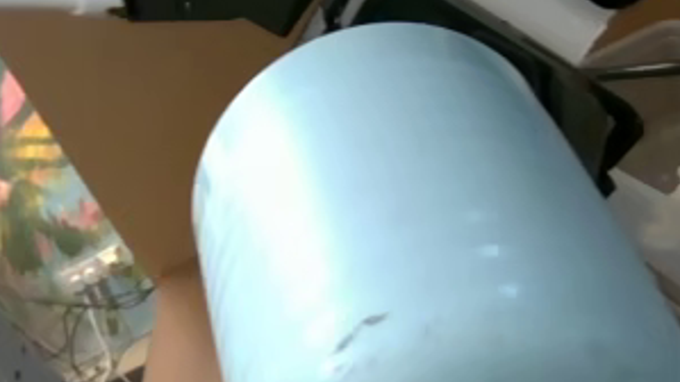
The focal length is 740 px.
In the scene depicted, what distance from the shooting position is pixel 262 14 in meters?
0.262

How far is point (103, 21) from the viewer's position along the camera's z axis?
35.27 inches

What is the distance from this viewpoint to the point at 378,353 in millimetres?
79

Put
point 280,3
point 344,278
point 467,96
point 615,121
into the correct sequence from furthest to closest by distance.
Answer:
point 280,3
point 615,121
point 467,96
point 344,278

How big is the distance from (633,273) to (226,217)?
59 mm

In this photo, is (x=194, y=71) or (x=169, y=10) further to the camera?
(x=194, y=71)

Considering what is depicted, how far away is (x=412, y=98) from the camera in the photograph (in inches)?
4.40

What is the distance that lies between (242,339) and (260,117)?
0.039 m

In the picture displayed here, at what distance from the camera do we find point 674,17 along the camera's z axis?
964mm

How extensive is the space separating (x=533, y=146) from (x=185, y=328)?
77.1 centimetres

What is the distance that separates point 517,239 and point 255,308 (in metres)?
0.035

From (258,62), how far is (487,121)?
84.6 centimetres

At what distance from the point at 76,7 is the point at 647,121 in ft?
2.132

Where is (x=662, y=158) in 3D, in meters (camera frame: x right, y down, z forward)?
(0.309, -0.031, 0.705)

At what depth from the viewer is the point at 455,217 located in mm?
91

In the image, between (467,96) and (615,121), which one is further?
(615,121)

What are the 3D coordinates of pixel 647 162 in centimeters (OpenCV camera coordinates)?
(29.5, -2.7, 70.9)

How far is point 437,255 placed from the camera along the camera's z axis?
86mm

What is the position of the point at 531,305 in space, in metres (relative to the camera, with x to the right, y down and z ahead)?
(0.021, 0.013, 0.080)

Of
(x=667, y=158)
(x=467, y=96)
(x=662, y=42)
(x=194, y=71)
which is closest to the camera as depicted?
(x=467, y=96)

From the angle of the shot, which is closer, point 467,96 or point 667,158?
point 467,96

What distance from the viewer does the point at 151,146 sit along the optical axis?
96.5 cm

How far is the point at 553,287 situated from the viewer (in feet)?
0.270
